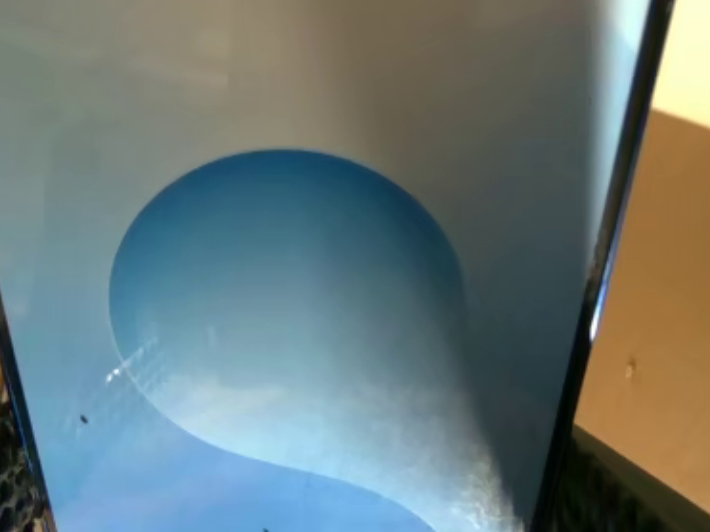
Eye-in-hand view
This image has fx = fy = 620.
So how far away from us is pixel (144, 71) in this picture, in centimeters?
Maybe 6.3 centimeters.
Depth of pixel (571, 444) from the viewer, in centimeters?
Roughly 8.8 centimeters from the viewpoint.
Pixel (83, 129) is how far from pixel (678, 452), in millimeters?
817 millimeters
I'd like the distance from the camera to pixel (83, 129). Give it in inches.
Maybe 2.6 inches.
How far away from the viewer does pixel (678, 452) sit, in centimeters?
I'd estimate 74.6 centimeters.
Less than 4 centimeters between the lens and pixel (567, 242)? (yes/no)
no
